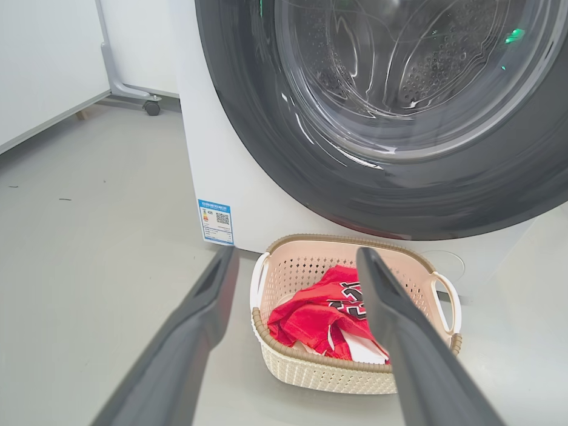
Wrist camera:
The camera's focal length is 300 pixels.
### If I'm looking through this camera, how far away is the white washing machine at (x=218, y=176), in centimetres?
53.0 centimetres.

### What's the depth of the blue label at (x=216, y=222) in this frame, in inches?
23.8 inches.

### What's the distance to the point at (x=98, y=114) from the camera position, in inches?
41.8 inches.

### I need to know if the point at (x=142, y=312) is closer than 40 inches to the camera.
Yes.

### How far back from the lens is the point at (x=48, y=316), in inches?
19.1 inches.

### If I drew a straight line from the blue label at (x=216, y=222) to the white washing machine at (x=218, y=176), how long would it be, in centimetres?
11.3 centimetres.

